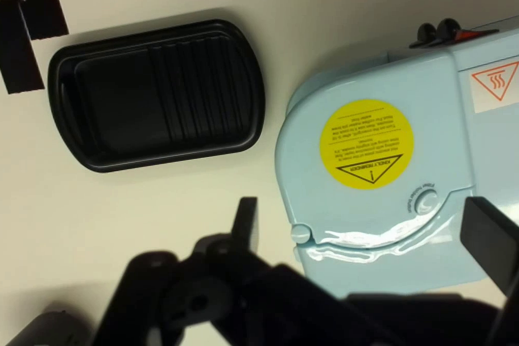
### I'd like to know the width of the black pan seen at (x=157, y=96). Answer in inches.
6.3

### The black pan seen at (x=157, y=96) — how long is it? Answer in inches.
10.5

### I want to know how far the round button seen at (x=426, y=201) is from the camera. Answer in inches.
10.8

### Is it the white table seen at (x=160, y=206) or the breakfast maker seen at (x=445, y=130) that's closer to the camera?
breakfast maker

